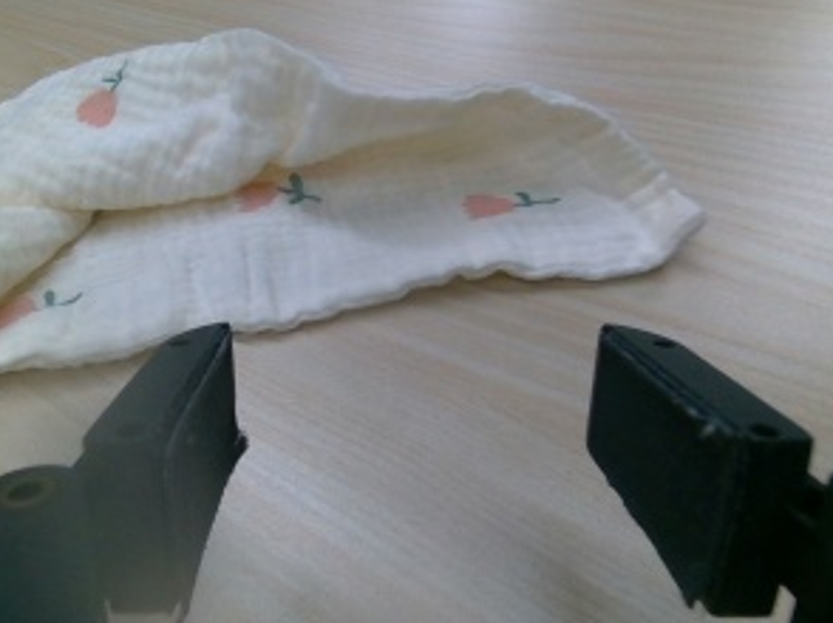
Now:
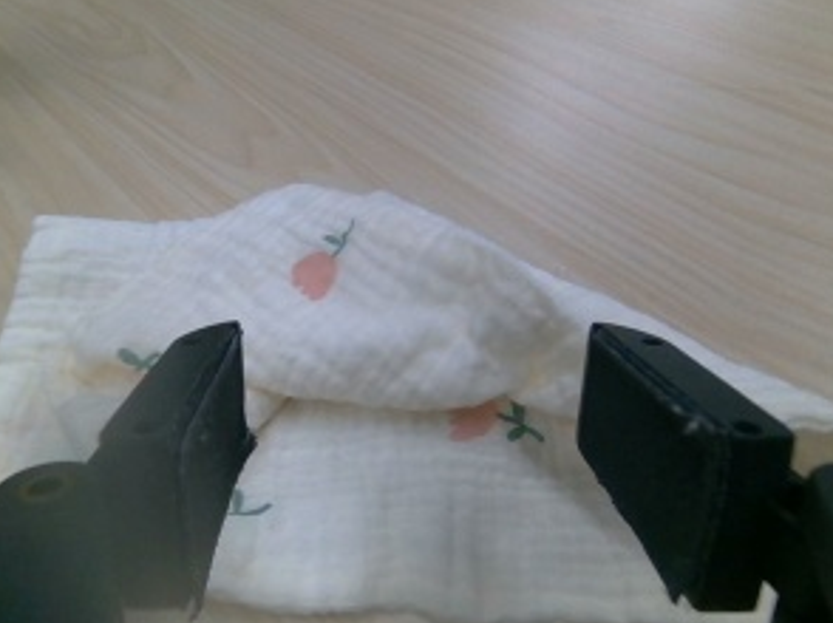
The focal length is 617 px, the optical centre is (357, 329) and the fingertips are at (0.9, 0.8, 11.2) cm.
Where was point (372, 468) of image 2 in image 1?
[174, 250]
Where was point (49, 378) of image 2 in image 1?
out of view
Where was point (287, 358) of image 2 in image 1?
[78, 168]
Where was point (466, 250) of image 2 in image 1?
[217, 43]
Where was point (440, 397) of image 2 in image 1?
[220, 170]
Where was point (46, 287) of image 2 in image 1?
out of view
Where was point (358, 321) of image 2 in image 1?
[138, 128]
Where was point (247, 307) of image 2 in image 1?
[36, 142]
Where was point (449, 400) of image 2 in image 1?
[228, 171]
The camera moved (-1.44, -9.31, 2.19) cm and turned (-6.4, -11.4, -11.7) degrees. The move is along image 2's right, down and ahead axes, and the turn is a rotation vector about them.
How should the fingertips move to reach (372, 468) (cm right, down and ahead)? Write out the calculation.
In image 1: (174, 250)
Lens distortion: small
Without the rotation = (174, 250) rotated by (6.4, 11.4, 11.7) degrees = (325, 160)
Disparity in y = 160 − 468 = -308 px
Pixels from centre = 160 − 329 = -169 px
Depth = (focal length × move down − pixels from centre × move ahead) / disparity = (617 × (-9.31) − (-169) × 2.19) / (-308) = (-5744.27 − (-370.11)) / (-308) = -5374.16 / (-308) = 17.4 cm
Right of the camera = (x − centre x) × depth / focal length = (372 − 357) × 17.4 / 617 = 0.4 cm
Down from the camera = (y − centre y) × depth / focal length = (468 − 329) × 17.4 / 617 = 3.9 cm
Offset = (right, down, depth) − fingertips = (0.4, 3.9, 17.4) − (0.9, 0.8, 11.2) = (-0.5, 3.1, 6.2) cm
Is that point where the fingertips would close? no
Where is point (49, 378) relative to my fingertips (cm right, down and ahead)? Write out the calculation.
In image 1: out of view, so can't triangulate
Depth ≈ 20.3 cm
Right of the camera = (x − centre x) × depth / focal length = (49 − 357) × 20.3 / 617 = -10.1 cm
Down from the camera = (y − centre y) × depth / focal length = (378 − 329) × 20.3 / 617 = 1.6 cm
Offset = (right, down, depth) − fingertips = (-10.1, 1.6, 20.3) − (0.9, 0.8, 11.2) = (-11.0, 0.8, 9.1) cm
Is that point where the fingertips would close? no
